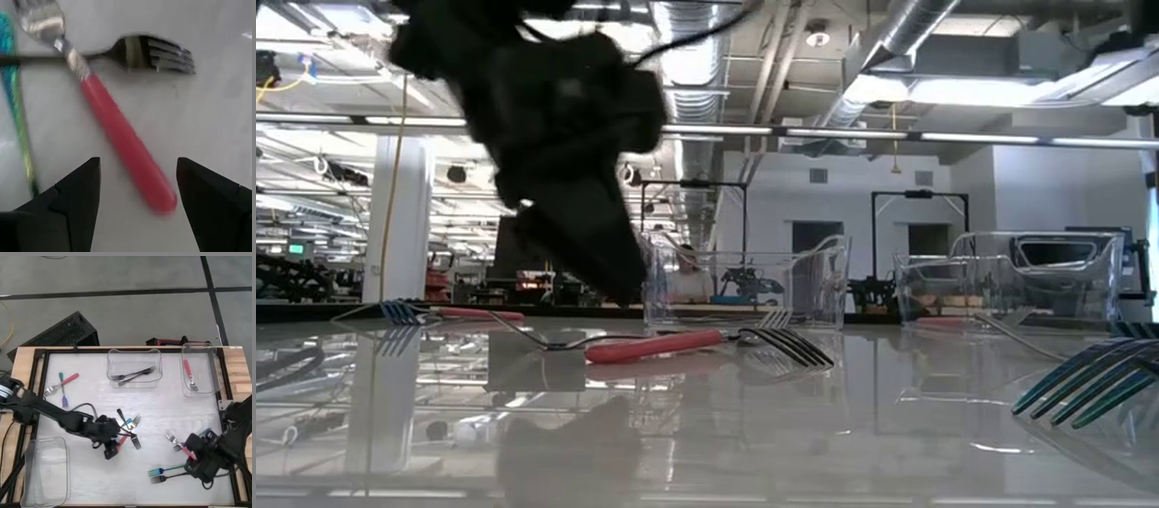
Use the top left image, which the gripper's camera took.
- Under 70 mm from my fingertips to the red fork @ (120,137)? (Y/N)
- Y.
